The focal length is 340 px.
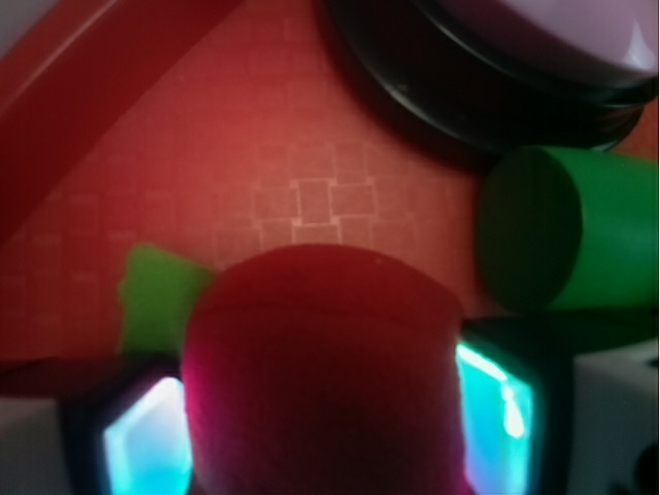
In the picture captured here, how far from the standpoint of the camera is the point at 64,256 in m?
0.07

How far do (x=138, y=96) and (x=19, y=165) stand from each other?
2.7cm

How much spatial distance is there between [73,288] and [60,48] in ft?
0.15

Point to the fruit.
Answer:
[325, 371]

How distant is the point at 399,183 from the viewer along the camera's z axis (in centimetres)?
7.3

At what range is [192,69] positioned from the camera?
7.2 cm

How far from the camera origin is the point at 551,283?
0.174 ft

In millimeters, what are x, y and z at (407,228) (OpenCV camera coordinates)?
(20, -5, 72)

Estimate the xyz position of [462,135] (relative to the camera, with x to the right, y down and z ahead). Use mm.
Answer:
(29, -23, 66)

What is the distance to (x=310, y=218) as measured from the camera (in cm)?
7.1

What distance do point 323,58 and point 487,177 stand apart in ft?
0.14

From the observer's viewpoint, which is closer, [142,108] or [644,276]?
[644,276]

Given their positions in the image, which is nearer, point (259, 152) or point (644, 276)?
point (644, 276)

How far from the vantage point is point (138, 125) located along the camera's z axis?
0.230 feet

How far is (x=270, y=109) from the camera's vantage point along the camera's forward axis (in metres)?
0.07

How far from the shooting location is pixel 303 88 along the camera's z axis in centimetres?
7.3

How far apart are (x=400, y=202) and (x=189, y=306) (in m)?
0.05
